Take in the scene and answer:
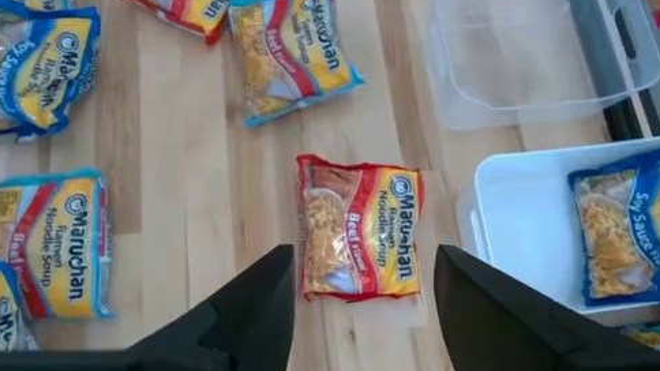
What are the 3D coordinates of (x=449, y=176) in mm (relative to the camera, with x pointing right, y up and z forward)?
(121, 9, 451)

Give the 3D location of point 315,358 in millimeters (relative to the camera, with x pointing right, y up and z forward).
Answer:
(-13, -156, 396)

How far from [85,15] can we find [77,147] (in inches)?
5.11

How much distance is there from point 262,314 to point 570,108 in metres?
0.46

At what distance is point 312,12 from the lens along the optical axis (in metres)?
0.44

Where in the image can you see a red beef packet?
[359,227]

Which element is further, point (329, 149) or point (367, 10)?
point (367, 10)

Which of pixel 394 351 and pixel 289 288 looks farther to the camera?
pixel 394 351

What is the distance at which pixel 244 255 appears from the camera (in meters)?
0.42

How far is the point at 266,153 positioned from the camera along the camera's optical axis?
1.470 feet

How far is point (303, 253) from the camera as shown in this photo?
41.3 cm

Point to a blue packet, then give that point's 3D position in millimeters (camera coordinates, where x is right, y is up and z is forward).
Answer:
[636,220], at (266, -30, 383)

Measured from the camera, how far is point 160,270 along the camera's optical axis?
0.41 metres

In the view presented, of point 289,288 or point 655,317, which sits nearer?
point 289,288

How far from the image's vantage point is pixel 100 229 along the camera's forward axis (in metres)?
0.39

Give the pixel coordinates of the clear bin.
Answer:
(537,36)

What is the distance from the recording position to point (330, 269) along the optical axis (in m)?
0.39

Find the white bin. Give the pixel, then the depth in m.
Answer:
(524, 236), 0.433 m

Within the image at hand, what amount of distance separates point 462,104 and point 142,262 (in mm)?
336

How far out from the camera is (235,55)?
47.8cm

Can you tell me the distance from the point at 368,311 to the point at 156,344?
0.37m
